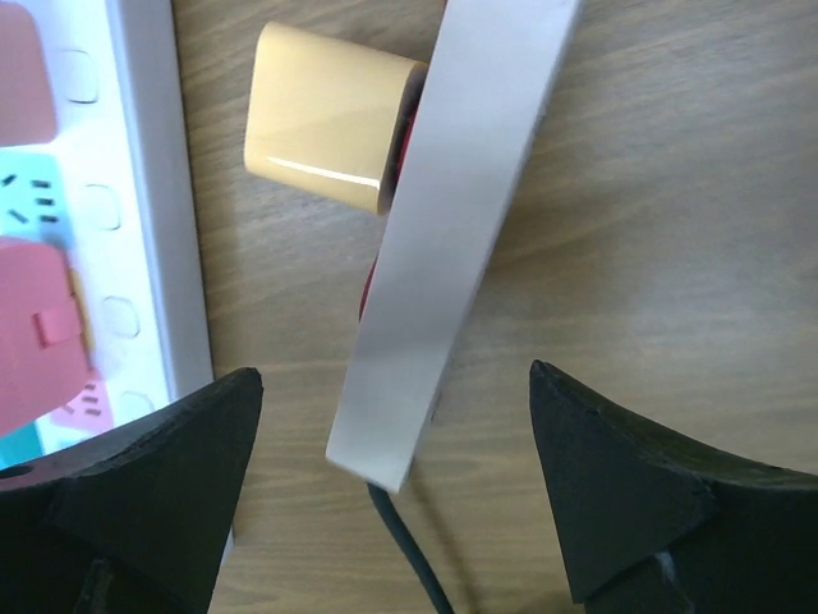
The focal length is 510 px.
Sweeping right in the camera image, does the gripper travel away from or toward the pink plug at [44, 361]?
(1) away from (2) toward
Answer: 1
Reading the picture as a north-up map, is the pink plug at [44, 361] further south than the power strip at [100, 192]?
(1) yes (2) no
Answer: 1
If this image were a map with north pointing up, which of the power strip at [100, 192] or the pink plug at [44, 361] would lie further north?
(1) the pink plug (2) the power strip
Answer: 2
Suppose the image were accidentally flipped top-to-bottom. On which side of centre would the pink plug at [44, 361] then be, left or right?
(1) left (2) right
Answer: 1
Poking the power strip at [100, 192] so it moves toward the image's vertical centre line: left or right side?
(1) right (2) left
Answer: 2
